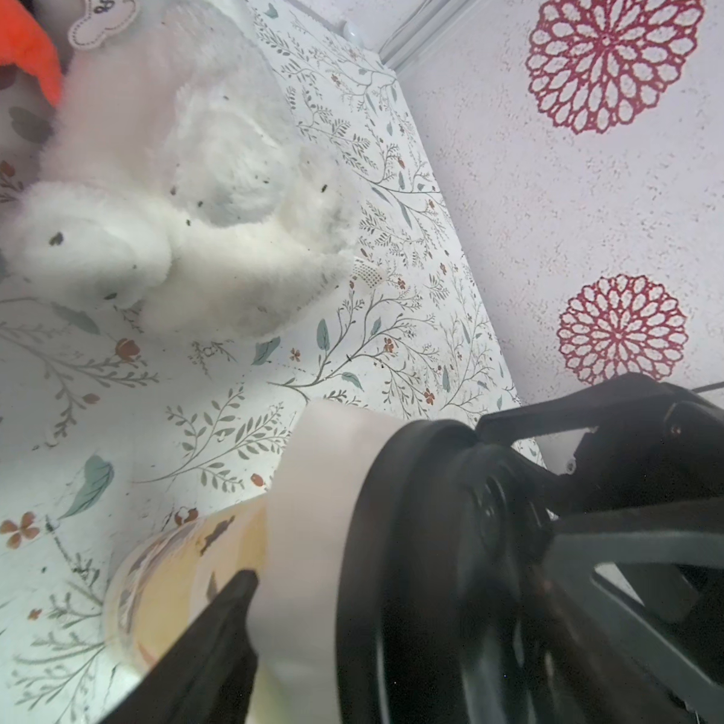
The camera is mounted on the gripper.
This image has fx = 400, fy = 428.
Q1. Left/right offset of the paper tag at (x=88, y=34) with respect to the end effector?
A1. Left by 13.9 centimetres

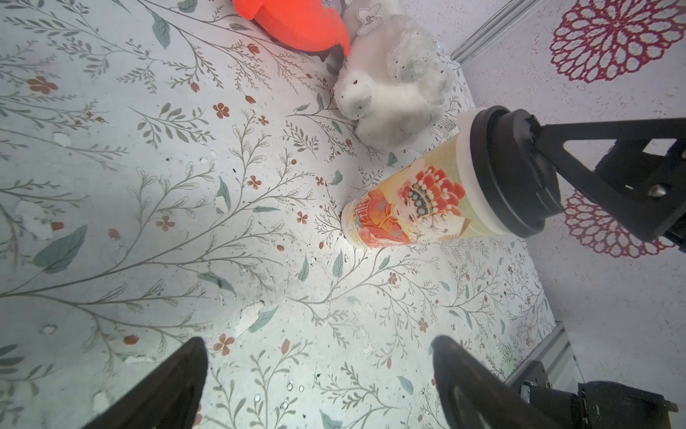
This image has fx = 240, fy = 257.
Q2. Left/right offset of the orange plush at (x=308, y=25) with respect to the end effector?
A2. Left by 2.0 centimetres

